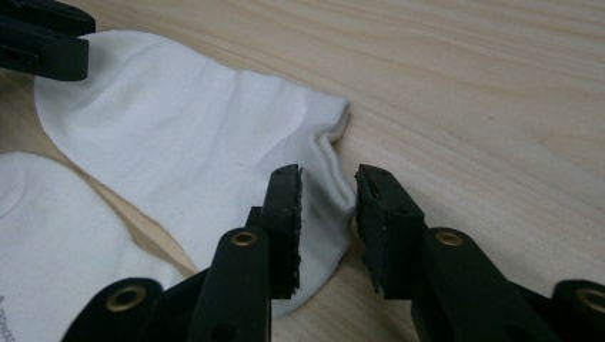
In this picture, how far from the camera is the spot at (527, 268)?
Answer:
approximately 9.7 cm
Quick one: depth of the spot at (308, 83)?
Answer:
approximately 14.5 cm
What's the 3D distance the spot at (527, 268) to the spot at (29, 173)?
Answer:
approximately 21.9 cm
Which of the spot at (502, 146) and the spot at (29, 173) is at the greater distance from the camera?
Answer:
the spot at (29, 173)
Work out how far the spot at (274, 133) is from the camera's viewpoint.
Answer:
approximately 12.3 cm
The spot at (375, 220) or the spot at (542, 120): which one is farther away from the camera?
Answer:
the spot at (542, 120)
